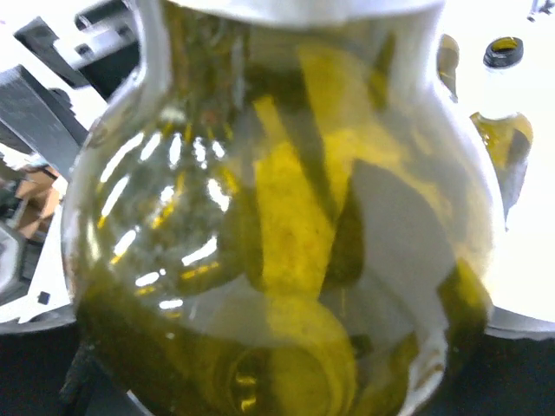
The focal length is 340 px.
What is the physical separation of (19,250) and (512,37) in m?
1.260

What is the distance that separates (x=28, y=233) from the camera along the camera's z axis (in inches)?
45.14

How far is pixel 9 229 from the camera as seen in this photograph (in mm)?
1065

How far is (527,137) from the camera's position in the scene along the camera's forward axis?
337 millimetres

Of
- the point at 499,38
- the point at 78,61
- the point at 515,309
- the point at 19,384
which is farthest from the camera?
the point at 515,309

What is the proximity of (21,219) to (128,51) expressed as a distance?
133.5cm

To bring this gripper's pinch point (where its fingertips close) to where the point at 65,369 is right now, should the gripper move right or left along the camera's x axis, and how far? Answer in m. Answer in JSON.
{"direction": "left", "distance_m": 0.035}

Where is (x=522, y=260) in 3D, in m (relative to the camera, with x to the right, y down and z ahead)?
(0.322, 0.065, 0.448)

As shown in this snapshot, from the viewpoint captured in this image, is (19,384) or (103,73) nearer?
(19,384)

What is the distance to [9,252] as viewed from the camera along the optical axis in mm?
1016

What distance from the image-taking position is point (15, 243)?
3.366ft

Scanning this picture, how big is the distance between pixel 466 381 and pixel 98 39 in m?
0.189

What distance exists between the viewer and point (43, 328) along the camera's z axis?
63 mm

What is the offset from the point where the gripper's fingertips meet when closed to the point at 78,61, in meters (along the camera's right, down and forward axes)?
(-0.094, -0.090, 0.010)

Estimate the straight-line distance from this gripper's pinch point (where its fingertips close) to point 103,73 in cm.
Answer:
12.7

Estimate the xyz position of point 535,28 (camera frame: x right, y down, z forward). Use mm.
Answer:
(484, -350, 640)

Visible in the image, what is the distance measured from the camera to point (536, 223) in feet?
1.522

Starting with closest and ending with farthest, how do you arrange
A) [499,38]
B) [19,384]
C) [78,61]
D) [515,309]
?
[19,384], [78,61], [499,38], [515,309]

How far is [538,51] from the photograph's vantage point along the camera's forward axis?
610 mm

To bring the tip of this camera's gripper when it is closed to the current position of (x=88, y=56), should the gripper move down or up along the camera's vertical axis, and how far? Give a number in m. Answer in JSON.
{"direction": "up", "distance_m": 0.093}

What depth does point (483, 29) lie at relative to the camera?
709 millimetres

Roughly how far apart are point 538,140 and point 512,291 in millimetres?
253

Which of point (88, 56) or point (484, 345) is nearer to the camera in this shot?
point (484, 345)

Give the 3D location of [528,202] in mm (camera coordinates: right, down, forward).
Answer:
(356, -13, 483)

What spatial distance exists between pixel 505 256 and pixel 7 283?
1.162 meters

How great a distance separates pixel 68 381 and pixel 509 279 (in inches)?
20.25

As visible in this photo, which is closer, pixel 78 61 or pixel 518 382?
pixel 518 382
